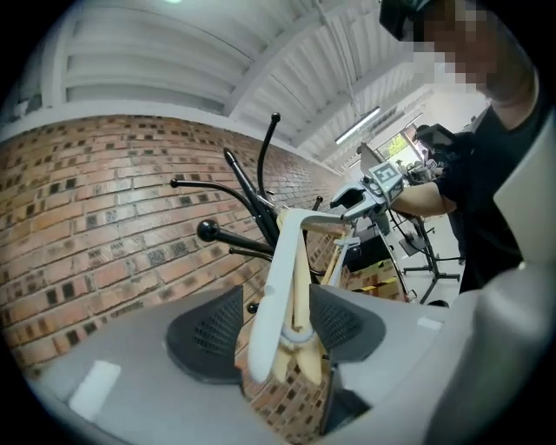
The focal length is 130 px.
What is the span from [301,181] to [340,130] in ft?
8.930

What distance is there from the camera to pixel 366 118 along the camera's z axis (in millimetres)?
2005

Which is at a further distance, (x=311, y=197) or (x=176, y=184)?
(x=311, y=197)

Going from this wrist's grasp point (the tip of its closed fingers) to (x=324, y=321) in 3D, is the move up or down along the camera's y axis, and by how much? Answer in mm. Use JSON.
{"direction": "down", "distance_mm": 28}

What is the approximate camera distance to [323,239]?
110.9 cm

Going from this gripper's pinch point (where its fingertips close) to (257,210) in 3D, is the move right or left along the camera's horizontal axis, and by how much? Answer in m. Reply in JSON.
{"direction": "left", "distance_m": 0.055}

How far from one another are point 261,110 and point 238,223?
169.9 cm

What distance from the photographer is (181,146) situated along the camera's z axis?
552 millimetres

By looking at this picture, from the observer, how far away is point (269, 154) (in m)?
1.255

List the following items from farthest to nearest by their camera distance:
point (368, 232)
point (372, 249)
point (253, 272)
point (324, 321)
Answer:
1. point (368, 232)
2. point (372, 249)
3. point (253, 272)
4. point (324, 321)

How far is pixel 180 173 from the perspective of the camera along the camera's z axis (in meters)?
0.492

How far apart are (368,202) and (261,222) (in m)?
0.274

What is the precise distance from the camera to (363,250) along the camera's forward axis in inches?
41.52

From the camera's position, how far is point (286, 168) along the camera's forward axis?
1361 millimetres

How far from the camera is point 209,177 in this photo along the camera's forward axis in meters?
0.599

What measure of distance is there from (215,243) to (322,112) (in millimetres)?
2750

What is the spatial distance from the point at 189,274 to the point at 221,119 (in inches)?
52.37

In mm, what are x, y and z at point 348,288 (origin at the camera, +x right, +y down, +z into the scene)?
(586, 550, 945)

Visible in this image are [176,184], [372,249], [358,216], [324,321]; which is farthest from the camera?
[372,249]

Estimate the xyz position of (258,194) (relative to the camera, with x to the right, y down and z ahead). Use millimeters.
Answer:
(-46, -67, 301)

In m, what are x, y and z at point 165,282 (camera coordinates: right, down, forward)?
(-0.335, 0.176, 0.298)

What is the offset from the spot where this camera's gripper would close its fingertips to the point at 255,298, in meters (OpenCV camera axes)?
(-0.095, 0.242, 0.355)

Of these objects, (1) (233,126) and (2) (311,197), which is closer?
(1) (233,126)

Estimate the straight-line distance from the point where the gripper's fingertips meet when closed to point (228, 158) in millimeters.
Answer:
343

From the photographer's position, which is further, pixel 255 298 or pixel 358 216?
pixel 255 298

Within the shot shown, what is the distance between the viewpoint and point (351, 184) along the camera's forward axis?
340mm

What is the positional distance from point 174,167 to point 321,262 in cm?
103.9
